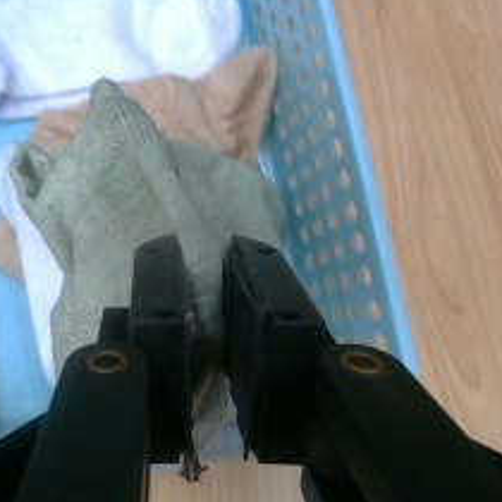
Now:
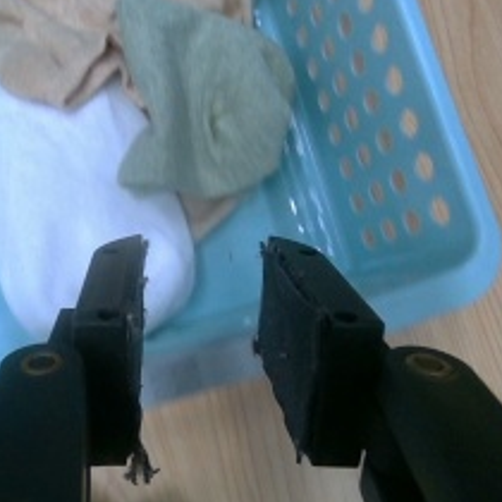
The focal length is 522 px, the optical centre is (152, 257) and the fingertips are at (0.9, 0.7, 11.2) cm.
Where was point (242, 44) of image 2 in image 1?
[249, 187]
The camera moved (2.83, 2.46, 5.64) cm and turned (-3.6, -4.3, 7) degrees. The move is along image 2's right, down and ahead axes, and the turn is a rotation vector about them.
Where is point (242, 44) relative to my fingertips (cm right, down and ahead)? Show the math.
Same point in image 1: (249, 187)
Lens distortion: small
Corrected for the turn = (249, 187) rotated by (3.6, 4.3, -7) degrees = (280, 138)
Disparity in y = 138 - 44 = 94 px
Pixels from centre = 138 - 257 = -119 px
Depth = (focal length * move down - pixels from centre * move ahead) / disparity = (522 * 2.46 - (-119) * 5.64) / 94 = (1284.12 - (-671.16)) / 94 = 1955.28 / 94 = 20.8 cm
Right of the camera = (x - centre x) * depth / focal length = (242 - 152) * 20.8 / 522 = 3.6 cm
Down from the camera = (y - centre y) * depth / focal length = (44 - 257) * 20.8 / 522 = -8.5 cm
Offset = (right, down, depth) - fingertips = (3.6, -8.5, 20.8) - (0.9, 0.7, 11.2) = (2.7, -9.2, 9.6) cm
If I closed now, would that point be between the fingertips? no
